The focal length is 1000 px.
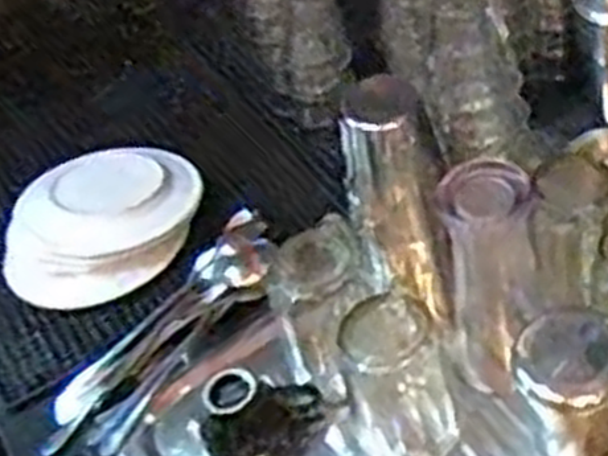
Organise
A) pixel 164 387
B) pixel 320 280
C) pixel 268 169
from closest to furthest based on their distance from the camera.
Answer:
1. pixel 320 280
2. pixel 164 387
3. pixel 268 169

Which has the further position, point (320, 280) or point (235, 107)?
point (235, 107)

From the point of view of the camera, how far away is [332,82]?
0.96 m

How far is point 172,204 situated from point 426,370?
11.90 inches

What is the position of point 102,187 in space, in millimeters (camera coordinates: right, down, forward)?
(-168, -38, 933)

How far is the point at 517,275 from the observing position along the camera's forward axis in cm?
73.4

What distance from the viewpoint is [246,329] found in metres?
0.81

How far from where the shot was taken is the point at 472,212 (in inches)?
24.70

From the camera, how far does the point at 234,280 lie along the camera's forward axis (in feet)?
2.70

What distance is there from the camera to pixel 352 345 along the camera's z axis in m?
0.67

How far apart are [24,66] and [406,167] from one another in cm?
51.5

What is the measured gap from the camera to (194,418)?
2.516 feet

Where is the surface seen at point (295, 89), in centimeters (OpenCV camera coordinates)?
(-0.7, -13.1, 96.3)

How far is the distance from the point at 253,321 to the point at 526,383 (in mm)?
243

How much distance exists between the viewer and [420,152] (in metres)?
0.71

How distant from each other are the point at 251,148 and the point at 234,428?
34.8 cm

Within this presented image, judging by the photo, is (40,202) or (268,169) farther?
(268,169)

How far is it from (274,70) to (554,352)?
42.7 cm

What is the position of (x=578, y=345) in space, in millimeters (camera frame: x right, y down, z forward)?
(177, 78, 641)

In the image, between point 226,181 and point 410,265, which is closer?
point 410,265

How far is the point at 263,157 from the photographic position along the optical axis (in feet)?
3.35

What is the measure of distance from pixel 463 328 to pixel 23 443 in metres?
0.33

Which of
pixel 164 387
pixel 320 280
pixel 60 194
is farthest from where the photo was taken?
pixel 60 194
